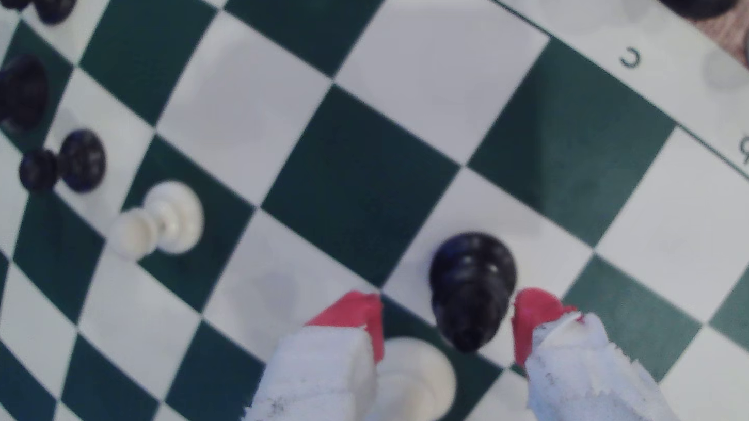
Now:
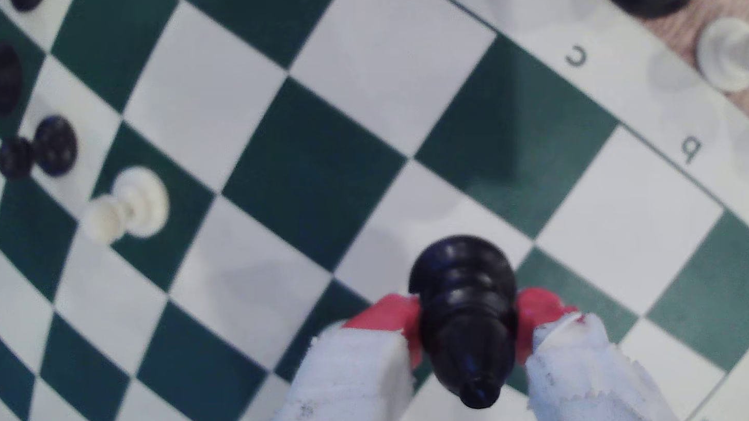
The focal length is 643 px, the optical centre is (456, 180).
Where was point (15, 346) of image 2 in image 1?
[35, 370]
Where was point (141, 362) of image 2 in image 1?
[171, 386]
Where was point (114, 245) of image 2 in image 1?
[143, 262]
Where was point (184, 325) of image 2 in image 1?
[219, 347]
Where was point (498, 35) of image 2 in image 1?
[551, 39]
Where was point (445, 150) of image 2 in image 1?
[499, 157]
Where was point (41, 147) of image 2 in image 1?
[67, 161]
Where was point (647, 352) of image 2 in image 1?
[710, 359]
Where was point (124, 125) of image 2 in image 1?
[157, 138]
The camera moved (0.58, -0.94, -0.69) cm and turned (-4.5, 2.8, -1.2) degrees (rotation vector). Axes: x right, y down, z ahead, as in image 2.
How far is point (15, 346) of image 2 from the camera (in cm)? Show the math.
Same point in image 1: (35, 370)
Lens distortion: too large to triangulate
Depth by eye ≈ 17.2 cm
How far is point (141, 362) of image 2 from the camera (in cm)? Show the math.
Same point in image 1: (171, 386)
Lens distortion: too large to triangulate
Depth by eye ≈ 17.0 cm
